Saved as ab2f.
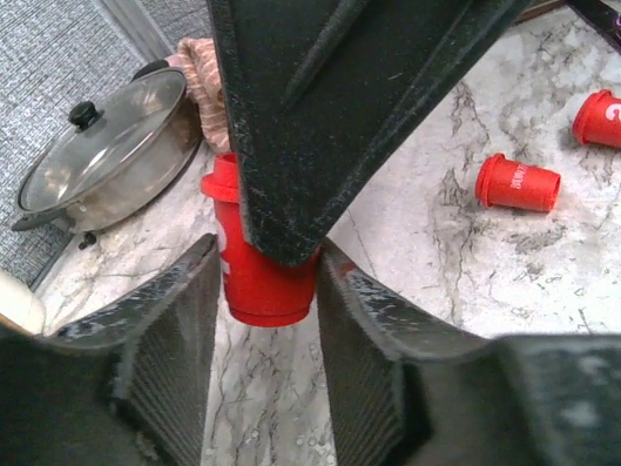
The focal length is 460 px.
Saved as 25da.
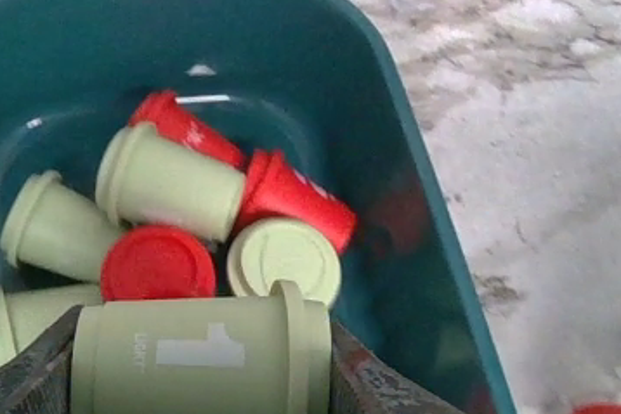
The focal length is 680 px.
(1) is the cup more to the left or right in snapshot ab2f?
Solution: Right
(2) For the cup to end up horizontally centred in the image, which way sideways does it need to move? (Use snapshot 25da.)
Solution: Right
